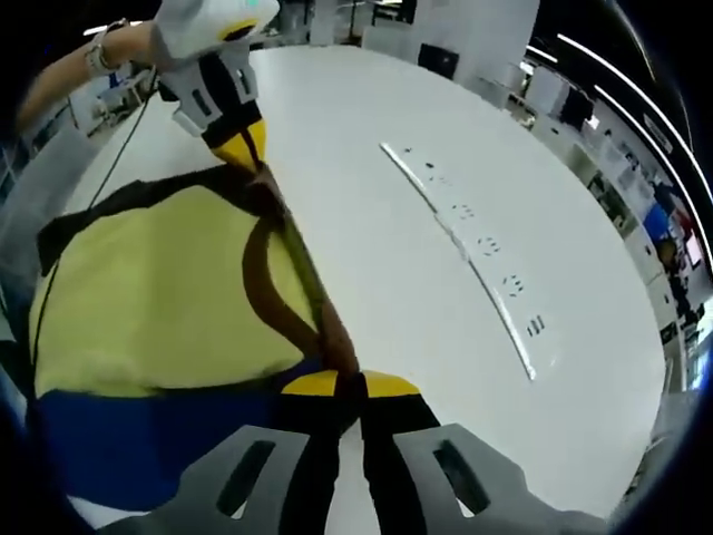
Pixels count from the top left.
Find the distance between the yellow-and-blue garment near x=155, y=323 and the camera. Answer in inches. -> Roughly 4.4in
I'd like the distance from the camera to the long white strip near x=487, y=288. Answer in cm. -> Roughly 16.6cm
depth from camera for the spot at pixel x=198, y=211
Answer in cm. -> Roughly 16.1cm
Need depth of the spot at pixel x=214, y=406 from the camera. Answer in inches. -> Roughly 3.7in
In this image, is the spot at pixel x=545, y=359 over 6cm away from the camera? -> Yes
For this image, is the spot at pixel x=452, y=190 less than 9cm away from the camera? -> No
